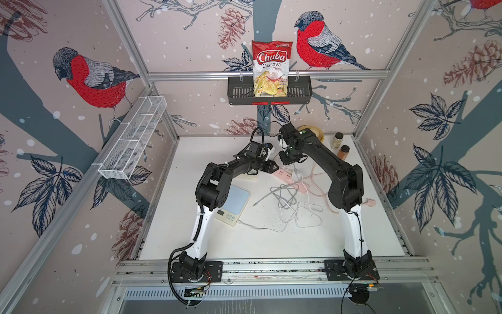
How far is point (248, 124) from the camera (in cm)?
122.9
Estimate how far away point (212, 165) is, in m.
0.64
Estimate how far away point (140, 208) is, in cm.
91.5
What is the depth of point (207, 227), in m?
0.63
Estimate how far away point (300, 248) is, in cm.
81.4
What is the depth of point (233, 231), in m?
0.85
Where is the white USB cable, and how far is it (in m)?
(283, 230), 0.853 m
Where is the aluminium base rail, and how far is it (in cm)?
(410, 270), 76.0 cm
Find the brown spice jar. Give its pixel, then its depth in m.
(343, 153), 1.035 m
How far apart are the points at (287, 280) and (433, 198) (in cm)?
65.6
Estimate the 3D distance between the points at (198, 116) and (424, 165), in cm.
115.8
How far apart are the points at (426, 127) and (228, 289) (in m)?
1.00
